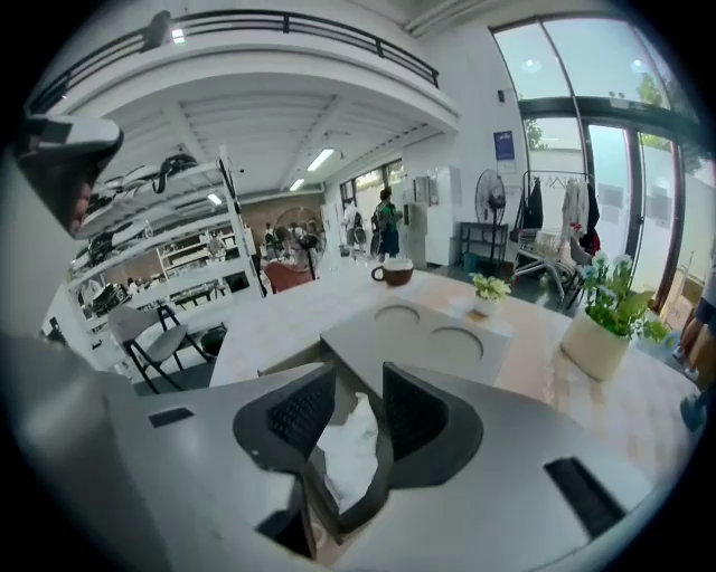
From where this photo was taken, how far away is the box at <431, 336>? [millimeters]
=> 228 mm
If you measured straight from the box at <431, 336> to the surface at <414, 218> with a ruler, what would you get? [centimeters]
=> 328.9 cm
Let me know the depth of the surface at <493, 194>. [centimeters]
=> 169.0 cm
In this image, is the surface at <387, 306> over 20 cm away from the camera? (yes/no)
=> yes
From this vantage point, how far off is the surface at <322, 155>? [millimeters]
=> 2916 mm
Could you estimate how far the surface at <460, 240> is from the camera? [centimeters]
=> 266.1 cm
